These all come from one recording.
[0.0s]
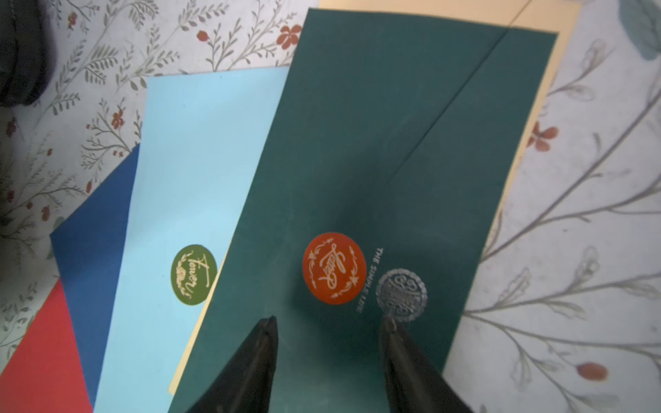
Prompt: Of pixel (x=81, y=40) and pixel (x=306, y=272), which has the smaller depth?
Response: Pixel (x=306, y=272)

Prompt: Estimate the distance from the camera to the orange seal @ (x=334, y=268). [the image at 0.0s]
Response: 110 mm

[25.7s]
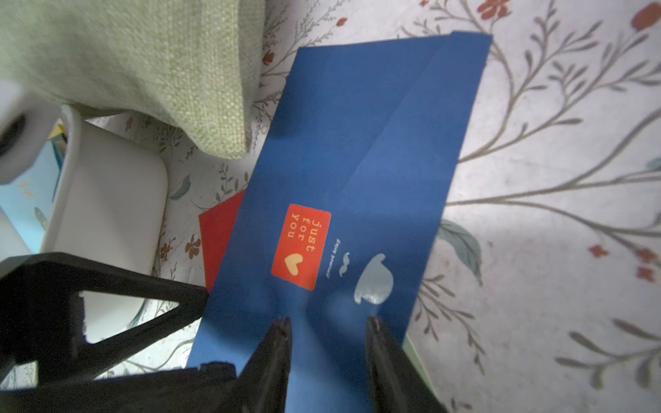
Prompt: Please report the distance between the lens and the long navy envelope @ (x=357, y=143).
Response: 121 mm

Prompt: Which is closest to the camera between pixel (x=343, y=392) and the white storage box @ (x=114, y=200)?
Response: Pixel (x=343, y=392)

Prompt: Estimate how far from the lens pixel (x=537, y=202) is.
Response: 84 mm

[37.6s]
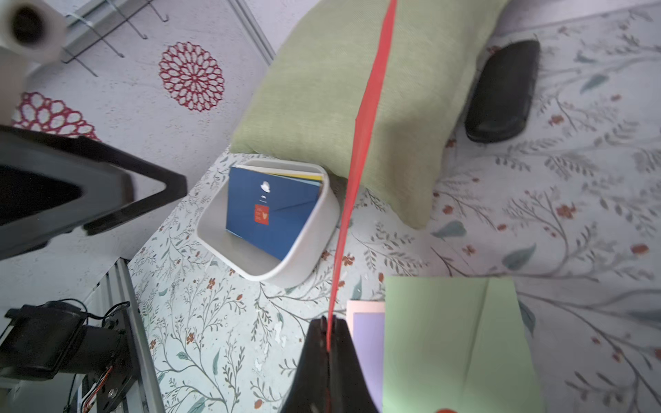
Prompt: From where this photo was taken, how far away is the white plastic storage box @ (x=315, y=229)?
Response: 278 mm

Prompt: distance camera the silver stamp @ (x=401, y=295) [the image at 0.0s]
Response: 101 mm

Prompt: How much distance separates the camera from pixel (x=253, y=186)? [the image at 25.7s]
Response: 150 mm

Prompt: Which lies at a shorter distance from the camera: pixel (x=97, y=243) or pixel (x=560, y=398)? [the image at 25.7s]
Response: Pixel (x=560, y=398)

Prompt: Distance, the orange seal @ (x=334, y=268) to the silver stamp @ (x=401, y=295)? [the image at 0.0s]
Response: 32 mm

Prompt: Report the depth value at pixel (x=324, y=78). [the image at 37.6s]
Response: 301 mm

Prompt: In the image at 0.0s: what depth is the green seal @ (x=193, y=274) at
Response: 134 mm

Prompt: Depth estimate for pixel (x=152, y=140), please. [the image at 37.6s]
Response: 638 mm

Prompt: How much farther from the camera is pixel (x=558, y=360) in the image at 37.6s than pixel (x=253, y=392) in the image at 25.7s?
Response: 105 mm

